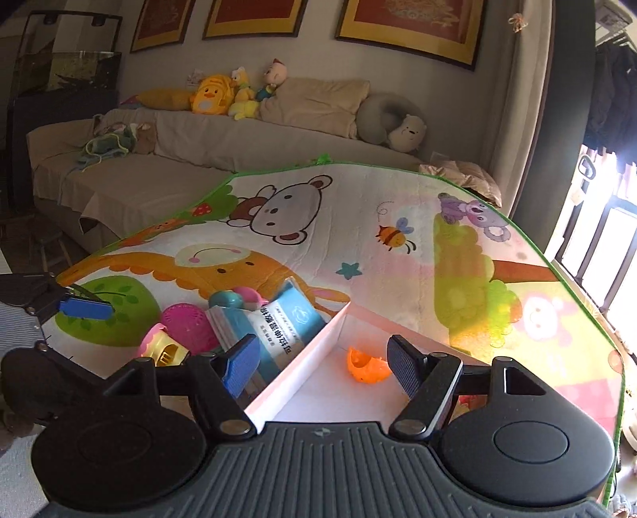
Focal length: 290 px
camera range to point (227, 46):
133.4 cm
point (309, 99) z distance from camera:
119.9 cm
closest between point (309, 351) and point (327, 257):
Point (309, 351)
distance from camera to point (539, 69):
53.3 cm
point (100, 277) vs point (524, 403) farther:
Point (100, 277)
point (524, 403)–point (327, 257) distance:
51.4 cm
